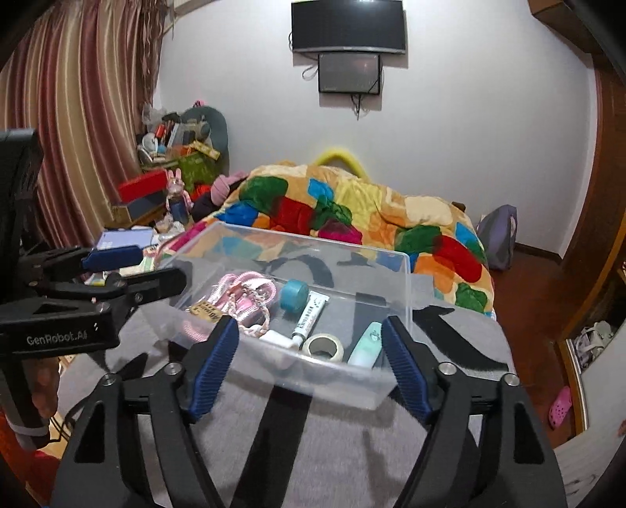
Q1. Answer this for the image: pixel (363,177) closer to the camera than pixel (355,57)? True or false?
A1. false

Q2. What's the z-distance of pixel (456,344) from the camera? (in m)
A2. Somewhere near 0.23 metres.

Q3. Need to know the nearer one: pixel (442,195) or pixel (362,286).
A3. Pixel (362,286) is closer.

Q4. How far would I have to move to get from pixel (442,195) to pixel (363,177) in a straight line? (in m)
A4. I get 0.60 metres.

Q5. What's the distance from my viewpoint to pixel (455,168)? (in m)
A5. Looks like 1.36 metres.

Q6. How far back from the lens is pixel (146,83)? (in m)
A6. Roughly 1.25 metres.

